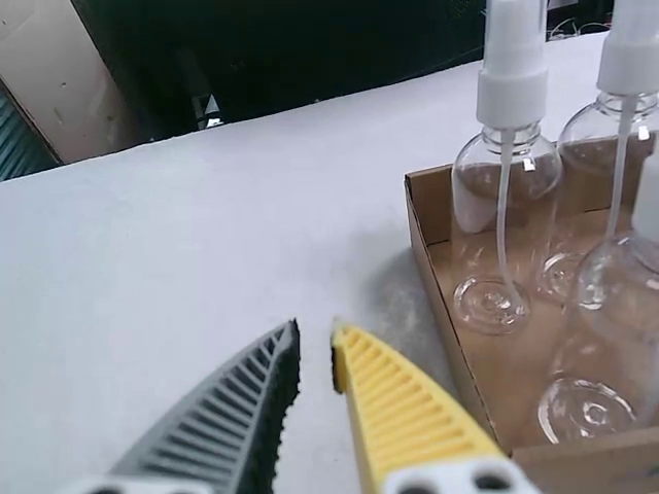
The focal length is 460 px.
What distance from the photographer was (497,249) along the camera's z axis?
247mm

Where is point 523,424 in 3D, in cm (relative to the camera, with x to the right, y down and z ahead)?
(10.2, 9.4, 24.9)

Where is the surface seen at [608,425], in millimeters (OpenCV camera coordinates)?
(134, 86, 227)

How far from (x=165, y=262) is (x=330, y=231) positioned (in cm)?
14.4

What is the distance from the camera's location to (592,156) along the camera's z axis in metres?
0.25

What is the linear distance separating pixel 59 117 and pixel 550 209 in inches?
77.08

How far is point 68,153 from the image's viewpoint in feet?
5.84

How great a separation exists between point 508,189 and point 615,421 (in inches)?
4.86

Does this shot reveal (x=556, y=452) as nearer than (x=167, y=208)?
Yes

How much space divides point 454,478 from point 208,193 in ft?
1.39

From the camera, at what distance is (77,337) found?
354 millimetres

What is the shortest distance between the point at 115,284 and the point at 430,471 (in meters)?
0.37

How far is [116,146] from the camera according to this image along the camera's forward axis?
207.5cm

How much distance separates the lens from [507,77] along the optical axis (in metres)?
0.20

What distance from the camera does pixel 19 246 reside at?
456 mm

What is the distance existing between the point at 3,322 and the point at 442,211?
36.1 centimetres

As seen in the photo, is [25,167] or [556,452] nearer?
[556,452]

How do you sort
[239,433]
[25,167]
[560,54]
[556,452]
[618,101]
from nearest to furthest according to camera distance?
[239,433] < [556,452] < [618,101] < [560,54] < [25,167]

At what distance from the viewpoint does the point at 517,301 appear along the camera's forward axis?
0.28 m

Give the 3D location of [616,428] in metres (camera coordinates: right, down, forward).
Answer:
(0.136, 0.086, 0.222)

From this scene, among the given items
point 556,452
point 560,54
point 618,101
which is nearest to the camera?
point 556,452

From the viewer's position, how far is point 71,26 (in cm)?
188.7

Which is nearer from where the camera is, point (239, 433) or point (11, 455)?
point (239, 433)
